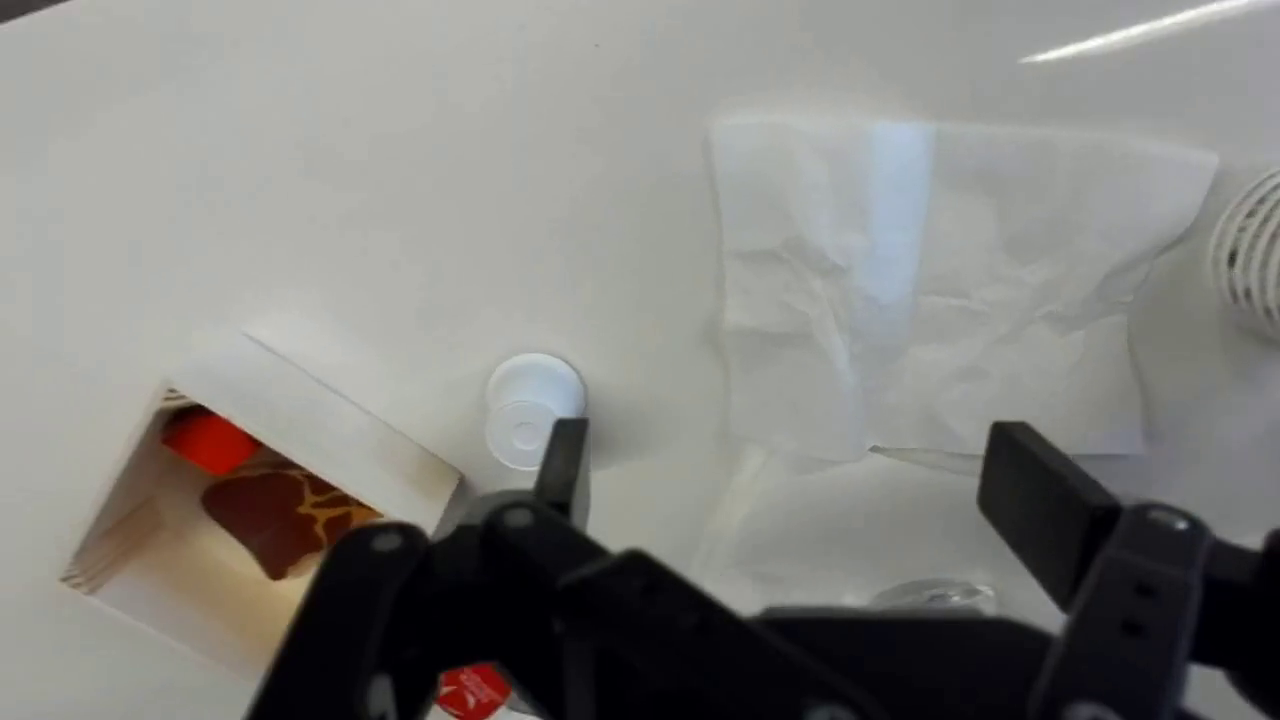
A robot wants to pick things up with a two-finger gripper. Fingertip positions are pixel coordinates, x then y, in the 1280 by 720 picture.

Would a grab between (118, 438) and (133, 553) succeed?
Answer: No

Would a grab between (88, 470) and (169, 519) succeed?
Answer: Yes

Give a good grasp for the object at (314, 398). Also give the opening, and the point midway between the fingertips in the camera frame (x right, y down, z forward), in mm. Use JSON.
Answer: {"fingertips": [[121, 414], [270, 492]], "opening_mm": 77, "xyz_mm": [-218, 44, 358]}

